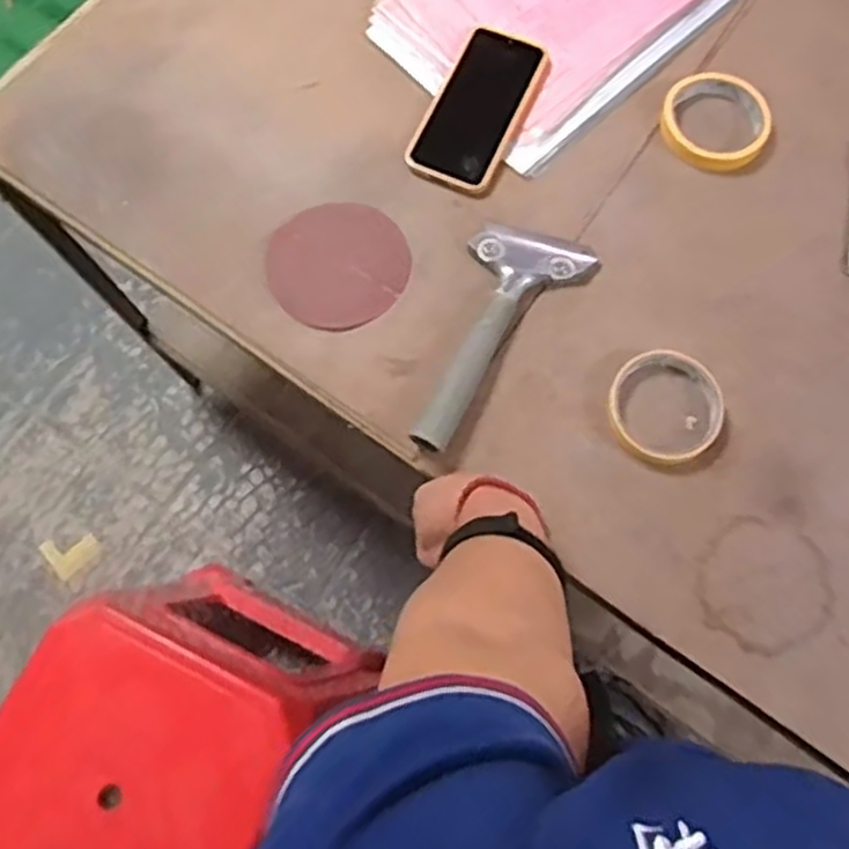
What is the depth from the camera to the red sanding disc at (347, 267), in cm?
69.1
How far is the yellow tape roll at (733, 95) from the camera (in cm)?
72.3
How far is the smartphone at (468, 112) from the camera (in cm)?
73.9
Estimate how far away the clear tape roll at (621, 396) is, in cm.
62.7
